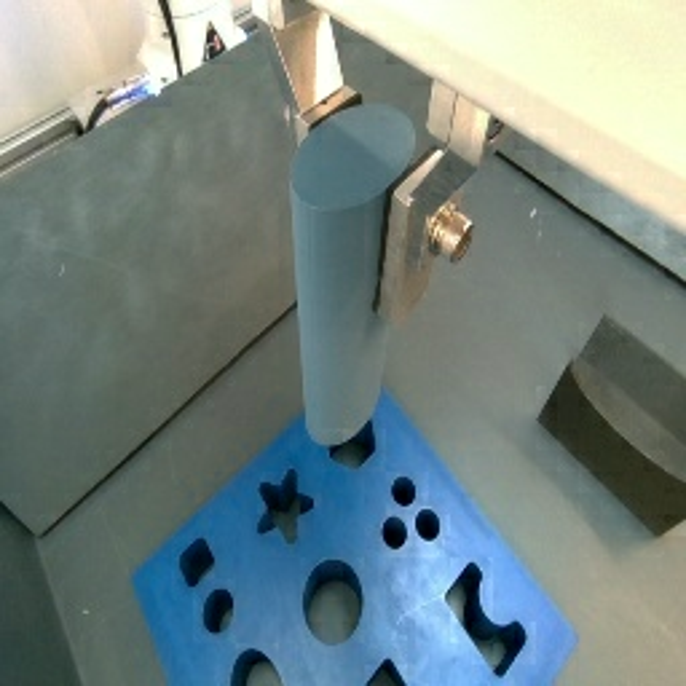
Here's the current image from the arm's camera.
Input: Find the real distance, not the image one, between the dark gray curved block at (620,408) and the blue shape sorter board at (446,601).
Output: The distance is about 19.9 cm.
